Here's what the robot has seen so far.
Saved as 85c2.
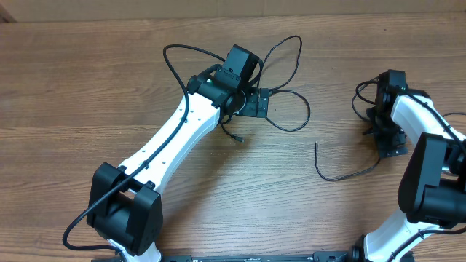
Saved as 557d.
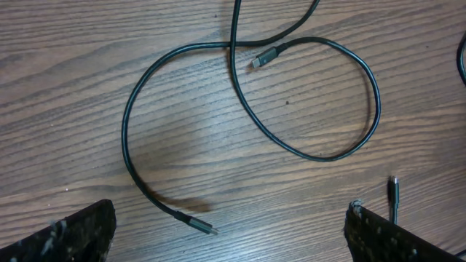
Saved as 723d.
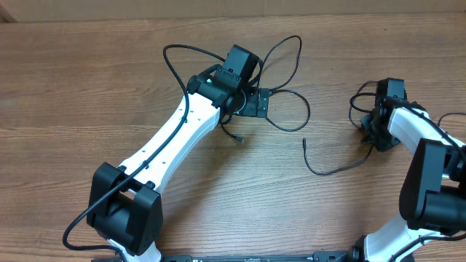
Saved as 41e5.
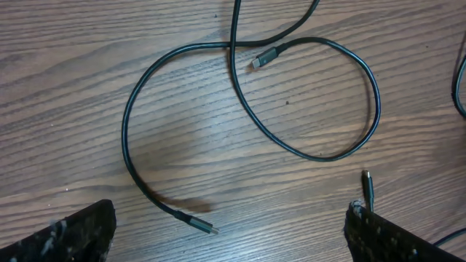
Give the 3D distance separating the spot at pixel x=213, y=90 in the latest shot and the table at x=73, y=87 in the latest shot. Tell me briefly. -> The distance is about 125 mm.
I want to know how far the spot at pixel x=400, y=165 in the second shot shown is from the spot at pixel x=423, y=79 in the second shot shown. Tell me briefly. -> They're about 106 mm apart.
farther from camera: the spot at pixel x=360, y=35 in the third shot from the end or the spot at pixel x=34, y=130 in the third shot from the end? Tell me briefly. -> The spot at pixel x=360, y=35 in the third shot from the end is further away.
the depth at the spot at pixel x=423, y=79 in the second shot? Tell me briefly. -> Approximately 278 mm.
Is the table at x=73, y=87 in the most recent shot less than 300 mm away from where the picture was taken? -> yes
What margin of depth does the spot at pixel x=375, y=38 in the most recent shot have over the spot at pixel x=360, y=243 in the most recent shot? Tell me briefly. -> The spot at pixel x=375, y=38 in the most recent shot is farther by 179 mm.
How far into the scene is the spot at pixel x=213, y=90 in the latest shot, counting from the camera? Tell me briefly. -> It's roughly 232 mm from the lens.
